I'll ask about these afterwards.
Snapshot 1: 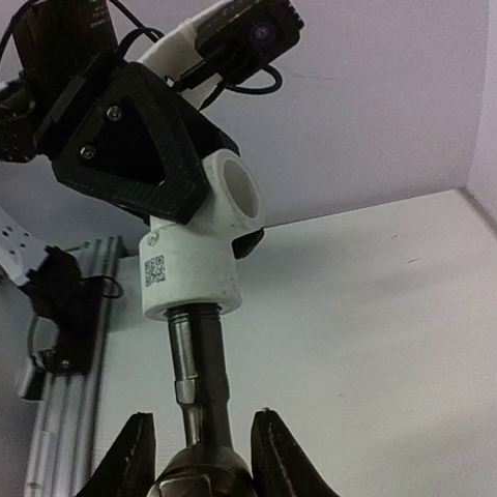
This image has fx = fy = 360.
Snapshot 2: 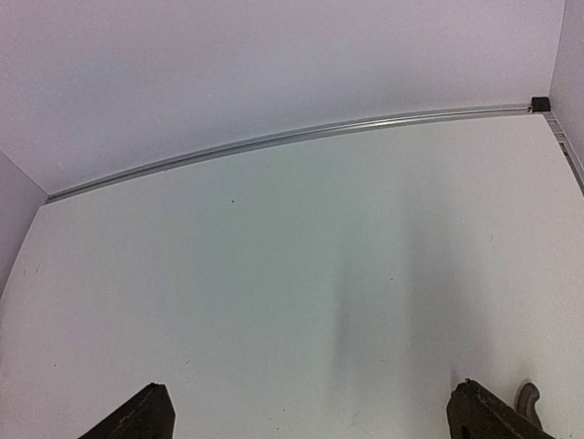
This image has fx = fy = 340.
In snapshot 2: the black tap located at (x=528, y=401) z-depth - 9.2 in
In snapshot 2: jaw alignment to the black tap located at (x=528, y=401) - 7.5 in to the right and 5.8 in down
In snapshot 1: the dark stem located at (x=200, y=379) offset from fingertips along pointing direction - 1.0 in
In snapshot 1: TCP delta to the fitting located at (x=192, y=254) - 0.2 in to the left, 1.2 in up and 2.0 in forward
